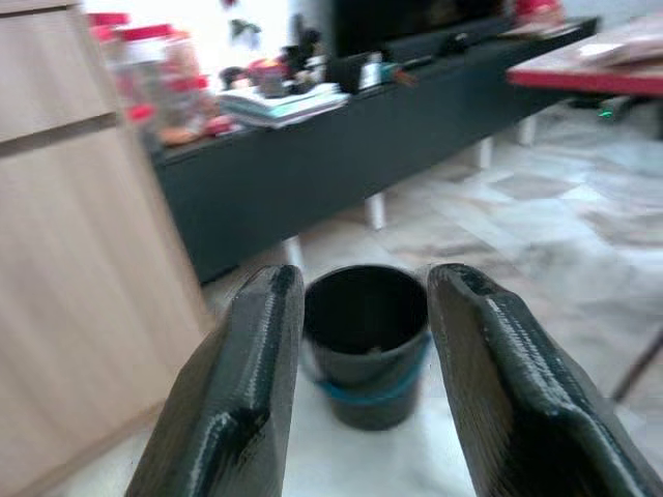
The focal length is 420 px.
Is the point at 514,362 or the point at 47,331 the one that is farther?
the point at 47,331

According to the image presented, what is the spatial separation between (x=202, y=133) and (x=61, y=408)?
26.32 inches

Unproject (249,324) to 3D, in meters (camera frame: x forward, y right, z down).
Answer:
(0.067, -0.014, 0.013)

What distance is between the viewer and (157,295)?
2.808 ft

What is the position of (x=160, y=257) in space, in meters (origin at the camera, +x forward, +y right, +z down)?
(0.830, -0.344, 0.025)

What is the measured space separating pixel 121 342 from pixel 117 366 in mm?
56

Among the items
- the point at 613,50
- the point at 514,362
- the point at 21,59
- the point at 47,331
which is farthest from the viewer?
the point at 47,331

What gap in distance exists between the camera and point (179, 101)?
999 mm

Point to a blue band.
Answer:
(371,399)

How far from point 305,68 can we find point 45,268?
2.556ft

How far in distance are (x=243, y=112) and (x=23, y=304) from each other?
665 millimetres

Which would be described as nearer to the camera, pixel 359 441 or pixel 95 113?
pixel 95 113

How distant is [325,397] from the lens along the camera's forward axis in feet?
3.293

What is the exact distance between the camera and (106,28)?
2.828ft

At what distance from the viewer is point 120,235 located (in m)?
0.769

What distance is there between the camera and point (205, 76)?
1.137 metres

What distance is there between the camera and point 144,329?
86.5cm

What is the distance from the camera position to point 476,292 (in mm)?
77
